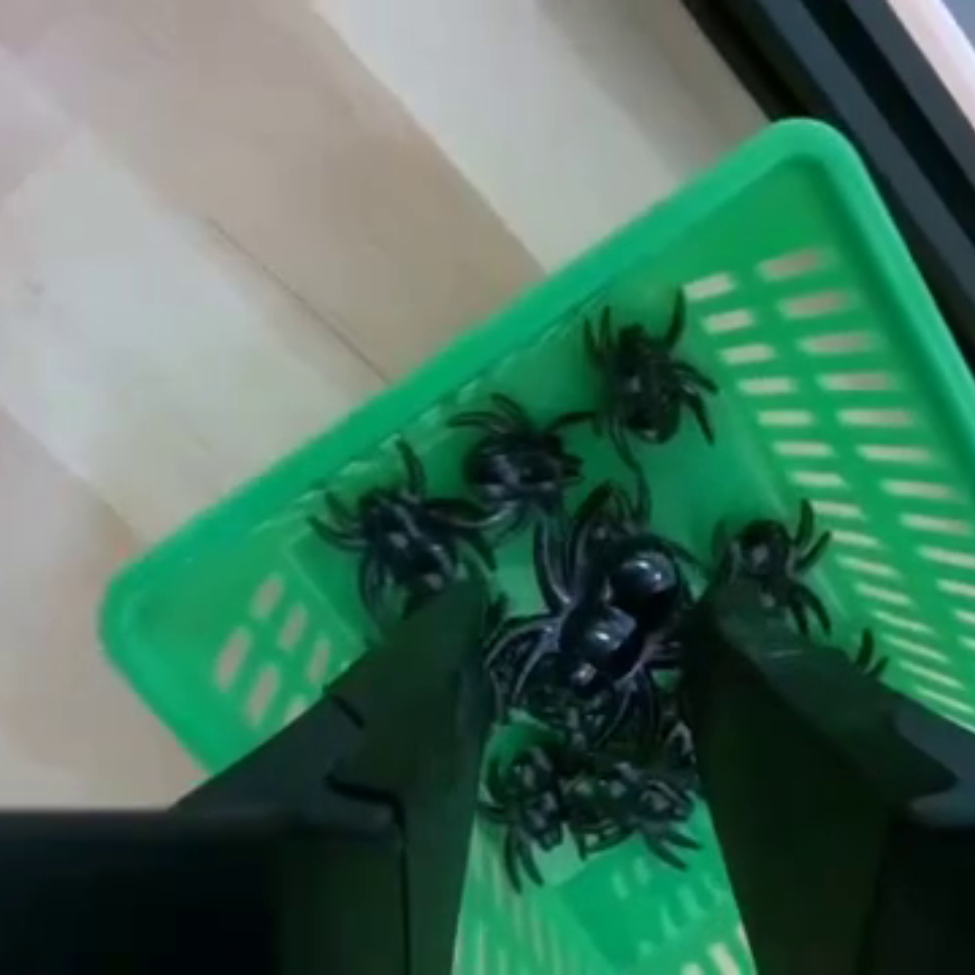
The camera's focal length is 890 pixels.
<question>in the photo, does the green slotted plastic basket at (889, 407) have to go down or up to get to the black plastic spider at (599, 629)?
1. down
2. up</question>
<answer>1</answer>
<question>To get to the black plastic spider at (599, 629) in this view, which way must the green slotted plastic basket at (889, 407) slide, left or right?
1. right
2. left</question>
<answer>2</answer>
